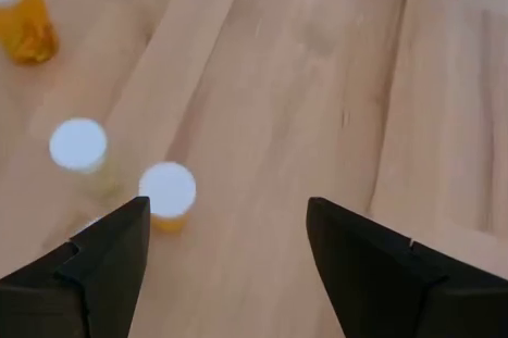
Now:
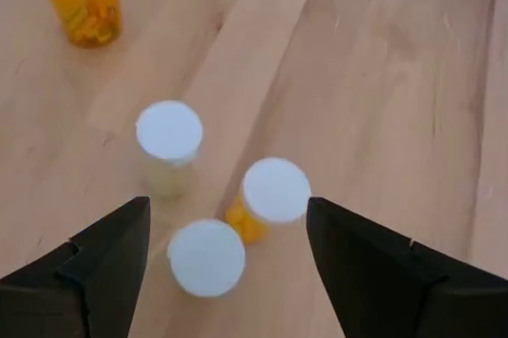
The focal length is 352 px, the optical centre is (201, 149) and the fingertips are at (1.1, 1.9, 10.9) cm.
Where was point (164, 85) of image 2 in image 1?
[98, 96]
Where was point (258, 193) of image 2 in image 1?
[155, 194]
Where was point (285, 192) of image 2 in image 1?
[175, 192]
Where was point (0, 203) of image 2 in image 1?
out of view
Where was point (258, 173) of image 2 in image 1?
[154, 176]
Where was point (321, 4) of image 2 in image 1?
[245, 6]
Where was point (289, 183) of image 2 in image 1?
[178, 184]
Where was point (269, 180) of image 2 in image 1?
[162, 183]
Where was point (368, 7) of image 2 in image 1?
[288, 6]
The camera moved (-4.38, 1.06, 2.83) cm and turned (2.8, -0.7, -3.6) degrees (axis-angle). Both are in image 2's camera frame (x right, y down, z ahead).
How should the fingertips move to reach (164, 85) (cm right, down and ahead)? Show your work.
In image 1: (98, 96)
Lens distortion: small
Corrected for the turn = (98, 96) rotated by (-2.8, 0.7, 3.6) degrees = (106, 107)
Parallax in x = 106 - 164 = -58 px
Pixels from centre = 106 - 201 = -95 px
Depth = (focal length × move right - pixels from centre × move ahead) / parallax = (352 × (-4.38) - (-95) × 2.83) / (-58) = (-1541.76 - (-268.85)) / (-58) = -1272.91 / (-58) = 21.9 cm
Right of the camera = (x - centre x) × depth / focal length = (164 - 201) × 21.9 / 352 = -2.3 cm
Down from the camera = (y - centre y) × depth / focal length = (85 - 149) × 21.9 / 352 = -4.0 cm
Offset = (right, down, depth) - fingertips = (-2.3, -4.0, 21.9) - (1.1, 1.9, 10.9) = (-3.4, -5.9, 11.0) cm
Between the fingers? no
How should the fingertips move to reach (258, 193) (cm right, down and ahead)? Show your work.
In image 1: (155, 194)
Lens distortion: small
Corrected for the turn = (155, 194) rotated by (-2.8, 0.7, 3.6) degrees = (156, 209)
Parallax in x = 156 - 258 = -102 px
Pixels from centre = 156 - 201 = -45 px
Depth = (focal length × move right - pixels from centre × move ahead) / parallax = (352 × (-4.38) - (-45) × 2.83) / (-102) = (-1541.76 - (-127.35)) / (-102) = -1414.41 / (-102) = 13.9 cm
Right of the camera = (x - centre x) × depth / focal length = (258 - 201) × 13.9 / 352 = 2.3 cm
Down from the camera = (y - centre y) × depth / focal length = (193 - 149) × 13.9 / 352 = 1.7 cm
Offset = (right, down, depth) - fingertips = (2.3, 1.7, 13.9) - (1.1, 1.9, 10.9) = (1.2, -0.2, 3.0) cm
Between the fingers? no
